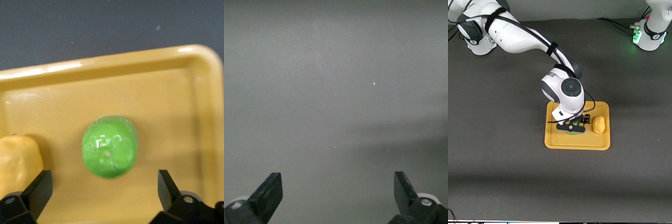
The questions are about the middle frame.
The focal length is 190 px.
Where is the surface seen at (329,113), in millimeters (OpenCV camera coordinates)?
(-19, 4, 570)

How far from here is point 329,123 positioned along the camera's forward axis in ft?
1.89

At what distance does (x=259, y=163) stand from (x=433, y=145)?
1.773 feet

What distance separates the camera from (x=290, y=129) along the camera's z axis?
58.9 centimetres

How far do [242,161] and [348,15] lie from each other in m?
0.54

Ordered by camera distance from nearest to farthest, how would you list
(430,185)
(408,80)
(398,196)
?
1. (398,196)
2. (408,80)
3. (430,185)

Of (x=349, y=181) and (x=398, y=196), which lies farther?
(x=349, y=181)

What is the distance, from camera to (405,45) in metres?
0.52

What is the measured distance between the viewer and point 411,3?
50.1 centimetres

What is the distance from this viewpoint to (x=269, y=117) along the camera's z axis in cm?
58.8

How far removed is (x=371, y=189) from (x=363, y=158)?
0.11 meters

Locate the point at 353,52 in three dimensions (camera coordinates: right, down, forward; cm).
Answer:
(5.1, -16.5, 53.6)

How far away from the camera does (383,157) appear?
1.898 ft

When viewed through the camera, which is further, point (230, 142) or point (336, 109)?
point (230, 142)

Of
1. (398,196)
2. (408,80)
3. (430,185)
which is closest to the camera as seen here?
(398,196)

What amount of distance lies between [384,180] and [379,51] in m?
0.39

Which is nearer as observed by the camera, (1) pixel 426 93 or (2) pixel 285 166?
(1) pixel 426 93

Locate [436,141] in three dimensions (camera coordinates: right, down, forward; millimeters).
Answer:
(302, 90, 556)

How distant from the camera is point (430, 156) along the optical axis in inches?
22.25

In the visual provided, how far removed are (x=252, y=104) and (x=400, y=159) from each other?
472 millimetres

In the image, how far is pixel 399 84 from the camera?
1.768 ft

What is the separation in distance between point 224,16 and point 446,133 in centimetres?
71.7

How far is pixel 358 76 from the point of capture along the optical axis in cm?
54.5
